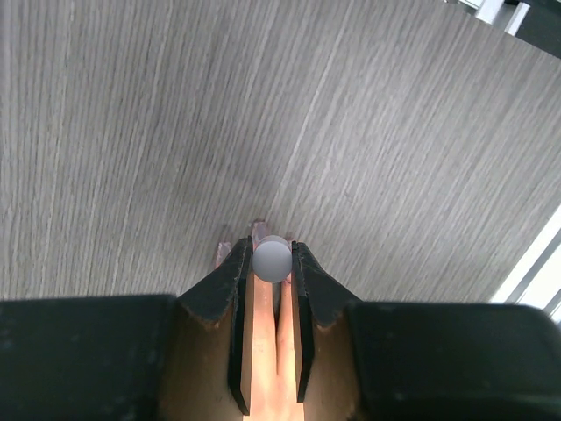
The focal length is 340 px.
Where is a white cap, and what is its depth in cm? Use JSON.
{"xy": [272, 254], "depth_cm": 12.7}
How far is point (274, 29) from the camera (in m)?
0.15
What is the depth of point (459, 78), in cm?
16.1
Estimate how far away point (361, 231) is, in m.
0.19
